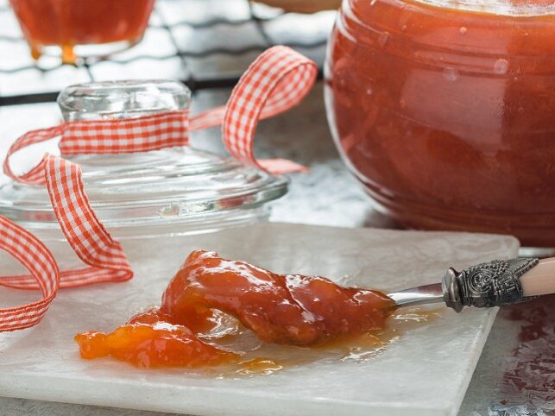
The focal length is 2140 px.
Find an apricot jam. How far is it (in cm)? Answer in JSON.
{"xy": [243, 302], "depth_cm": 63.1}
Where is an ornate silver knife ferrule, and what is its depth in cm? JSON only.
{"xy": [486, 284], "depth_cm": 63.2}
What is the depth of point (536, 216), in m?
0.672
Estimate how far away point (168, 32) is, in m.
0.851
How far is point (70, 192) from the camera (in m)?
0.663
